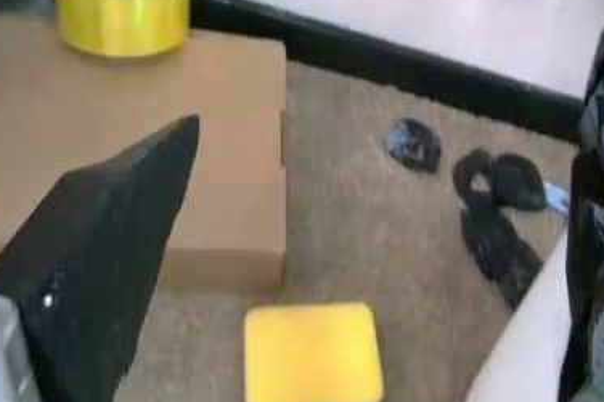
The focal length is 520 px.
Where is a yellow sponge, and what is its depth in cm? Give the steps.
Pixel: (310, 356)
Edges: (245, 366), (378, 353)
Size in pixels = sqrt((378 - 245)^2 + (366 - 353)^2) = 134 px
Physical size ≈ 11.2 cm
Depth = focal length * physical size / size in pixels = 520 * 11.2 / 134 = 43.5 cm
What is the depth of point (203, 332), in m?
0.446
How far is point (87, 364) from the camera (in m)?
0.082
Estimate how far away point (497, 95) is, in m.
0.618
